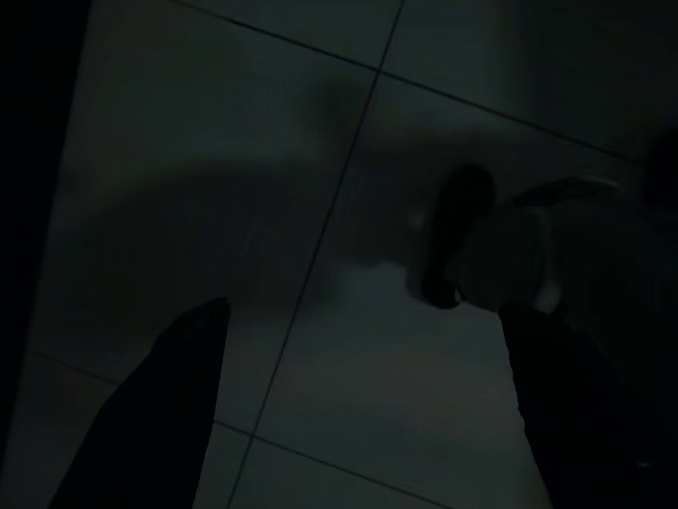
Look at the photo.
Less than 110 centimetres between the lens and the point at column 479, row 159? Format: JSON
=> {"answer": true}
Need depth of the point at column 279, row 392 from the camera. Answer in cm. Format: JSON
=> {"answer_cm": 63.7}
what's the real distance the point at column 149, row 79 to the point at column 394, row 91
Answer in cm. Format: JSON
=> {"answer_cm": 29.9}
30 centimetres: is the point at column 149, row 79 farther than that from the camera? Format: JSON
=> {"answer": true}
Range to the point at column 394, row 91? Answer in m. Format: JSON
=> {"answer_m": 0.549}
